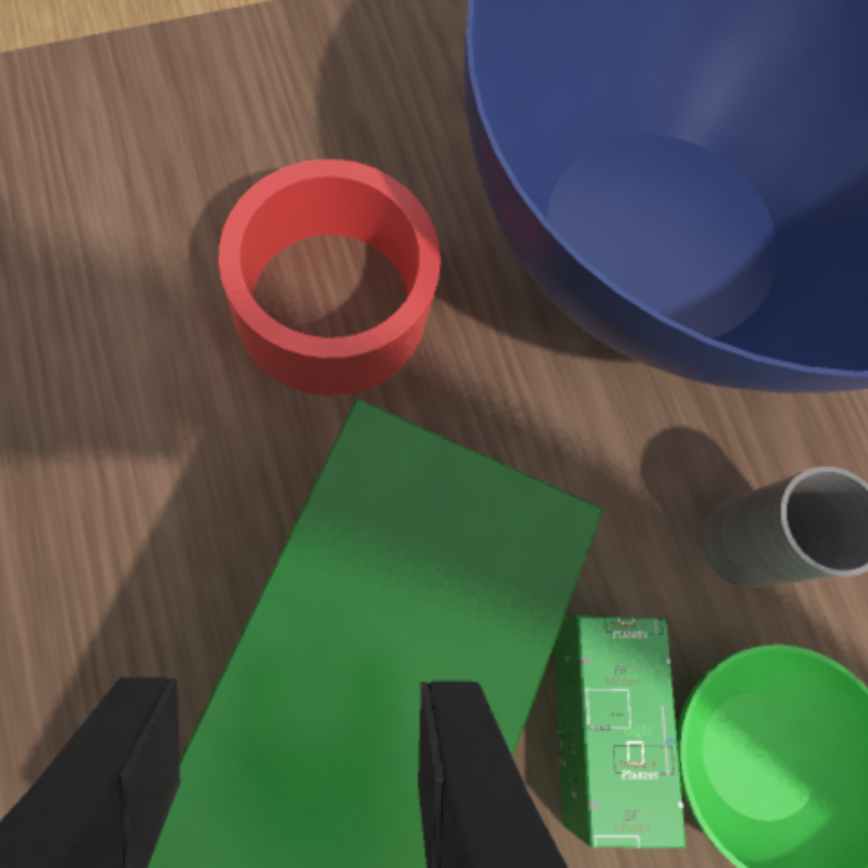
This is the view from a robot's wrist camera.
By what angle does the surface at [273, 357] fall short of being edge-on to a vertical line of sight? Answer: 0°
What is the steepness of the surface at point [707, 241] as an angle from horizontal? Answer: 0°
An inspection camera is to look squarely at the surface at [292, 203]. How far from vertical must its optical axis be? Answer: 90°
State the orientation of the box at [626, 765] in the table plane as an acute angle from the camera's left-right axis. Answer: 90°
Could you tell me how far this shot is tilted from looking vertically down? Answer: 18°
